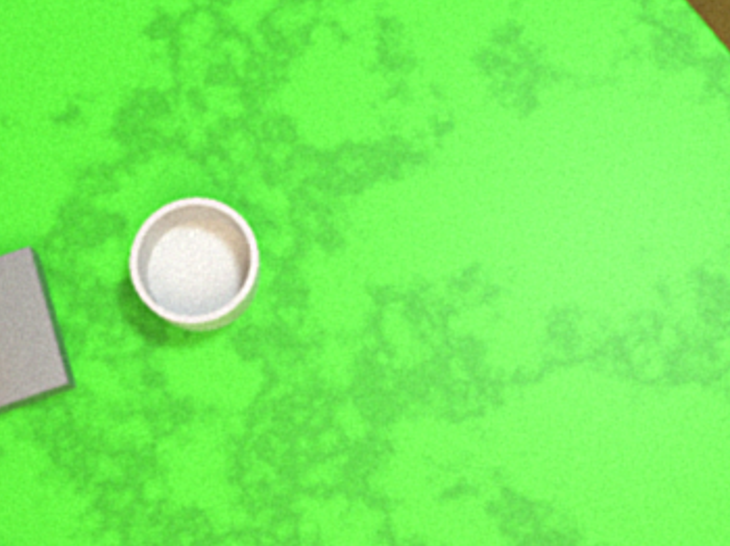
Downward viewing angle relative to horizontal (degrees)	78
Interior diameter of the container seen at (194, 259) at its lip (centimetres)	5
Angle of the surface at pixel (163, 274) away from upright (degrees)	90
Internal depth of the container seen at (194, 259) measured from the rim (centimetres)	2
